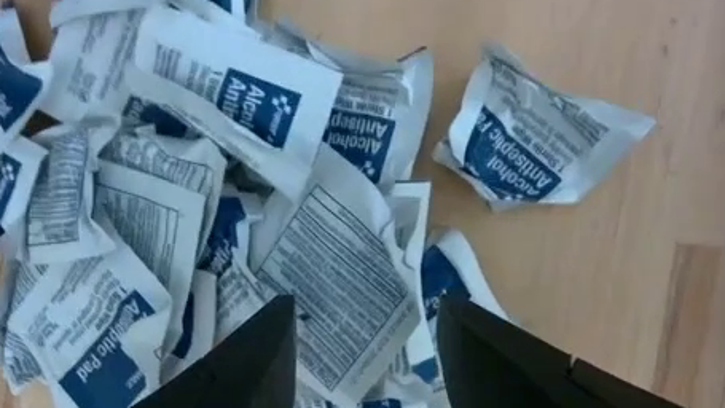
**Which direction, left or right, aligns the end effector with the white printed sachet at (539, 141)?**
right

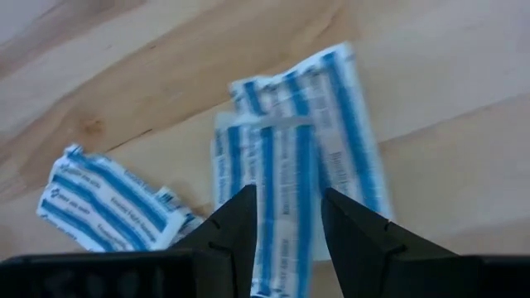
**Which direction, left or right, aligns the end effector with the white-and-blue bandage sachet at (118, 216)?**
left

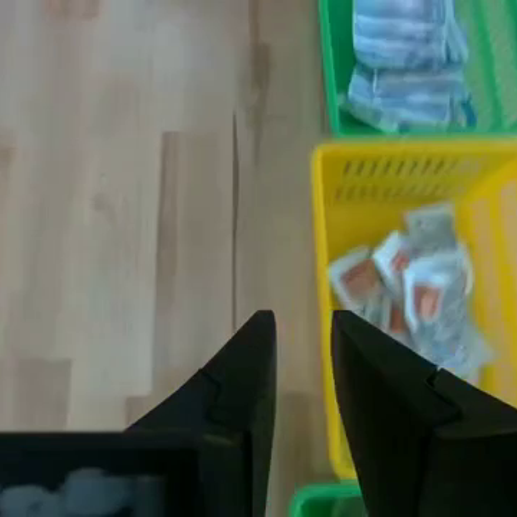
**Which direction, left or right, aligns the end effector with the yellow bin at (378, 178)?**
right

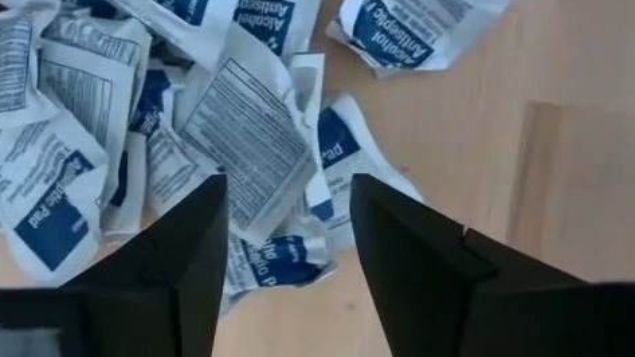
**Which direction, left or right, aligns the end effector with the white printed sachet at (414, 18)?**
right

